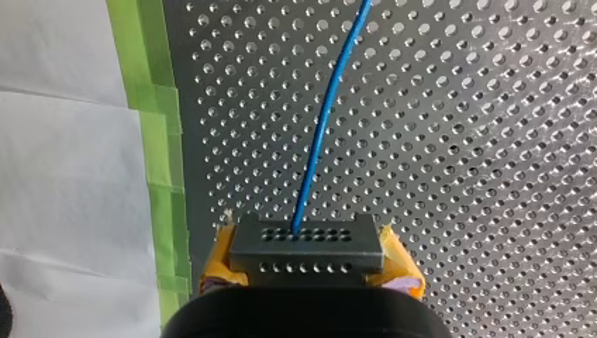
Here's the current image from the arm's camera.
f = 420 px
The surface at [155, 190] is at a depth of 45.1 cm.
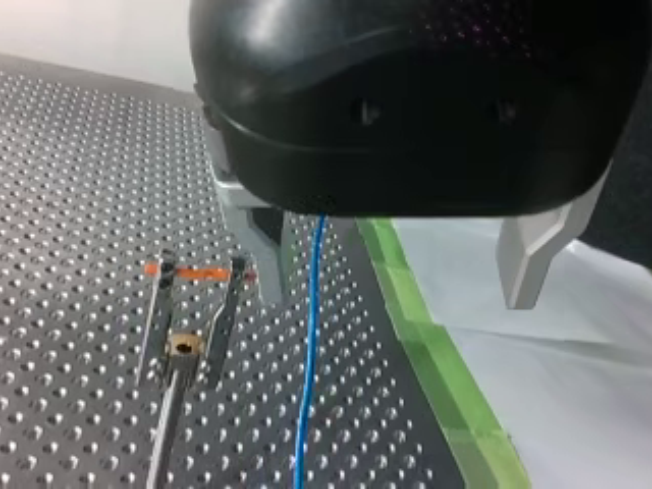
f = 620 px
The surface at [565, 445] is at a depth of 44.7 cm.
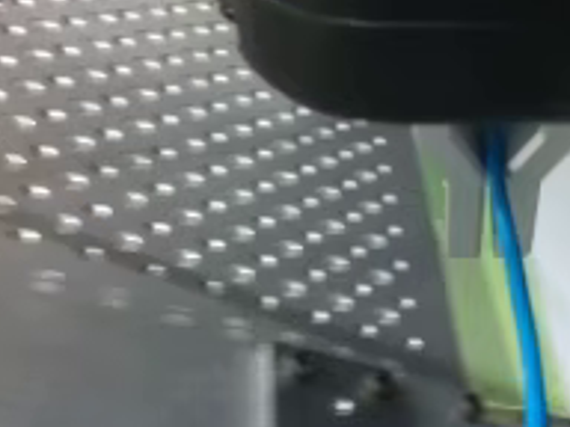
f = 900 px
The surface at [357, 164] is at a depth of 40.2 cm.
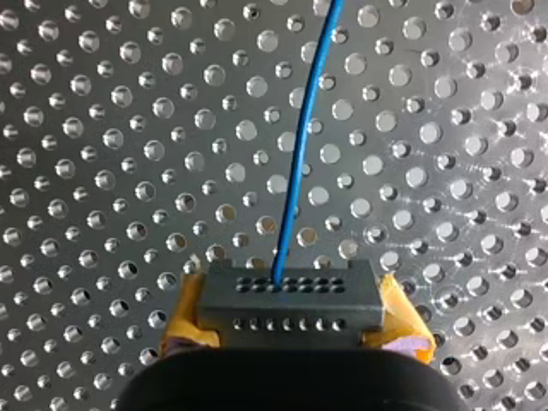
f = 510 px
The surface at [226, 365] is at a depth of 7.9 cm.
